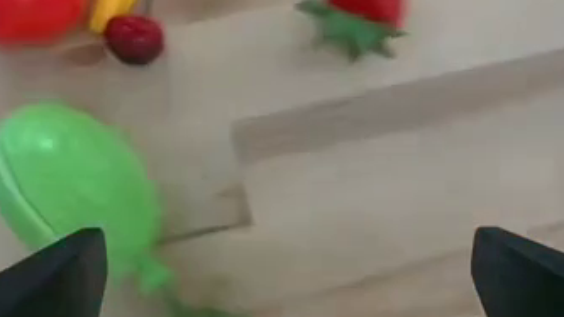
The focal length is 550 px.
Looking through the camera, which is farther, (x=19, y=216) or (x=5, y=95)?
(x=5, y=95)

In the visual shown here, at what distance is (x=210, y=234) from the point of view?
22.7cm

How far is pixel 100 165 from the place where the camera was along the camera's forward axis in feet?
0.611

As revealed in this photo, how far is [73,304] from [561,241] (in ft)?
0.713

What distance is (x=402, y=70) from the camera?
0.239 meters

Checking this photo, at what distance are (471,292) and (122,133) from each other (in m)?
0.161

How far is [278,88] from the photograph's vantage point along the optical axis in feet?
0.765

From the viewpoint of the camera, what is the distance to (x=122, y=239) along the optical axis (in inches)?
7.43

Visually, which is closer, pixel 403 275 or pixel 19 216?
pixel 19 216

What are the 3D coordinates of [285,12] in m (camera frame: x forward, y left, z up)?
(0.235, -0.001, 0.062)

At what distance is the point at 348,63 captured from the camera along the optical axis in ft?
0.776

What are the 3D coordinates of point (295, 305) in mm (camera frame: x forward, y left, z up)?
(229, -5, -61)

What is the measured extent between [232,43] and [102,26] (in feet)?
0.175

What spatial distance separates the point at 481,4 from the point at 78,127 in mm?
176

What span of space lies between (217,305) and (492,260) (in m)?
0.145

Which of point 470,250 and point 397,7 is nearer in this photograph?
point 397,7

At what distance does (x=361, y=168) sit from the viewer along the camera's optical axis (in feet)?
0.770

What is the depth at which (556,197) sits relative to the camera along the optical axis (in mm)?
242

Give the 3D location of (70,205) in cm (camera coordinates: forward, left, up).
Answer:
(18.0, 7.0, -1.6)

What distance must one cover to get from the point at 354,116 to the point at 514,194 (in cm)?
7.6

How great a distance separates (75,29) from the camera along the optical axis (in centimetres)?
22.6

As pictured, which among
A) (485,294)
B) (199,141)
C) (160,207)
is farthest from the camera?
(199,141)

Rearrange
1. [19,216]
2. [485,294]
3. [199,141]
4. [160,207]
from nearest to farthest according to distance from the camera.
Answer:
[485,294]
[19,216]
[160,207]
[199,141]
